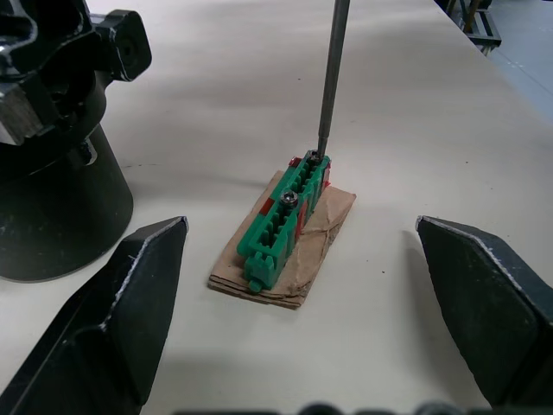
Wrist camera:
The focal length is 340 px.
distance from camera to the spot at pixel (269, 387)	7.8 cm
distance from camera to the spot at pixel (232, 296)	9.5 cm
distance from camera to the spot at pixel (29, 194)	7.7 cm
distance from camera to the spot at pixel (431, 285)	9.8 cm
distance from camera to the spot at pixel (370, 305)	9.2 cm
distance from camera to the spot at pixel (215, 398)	7.7 cm
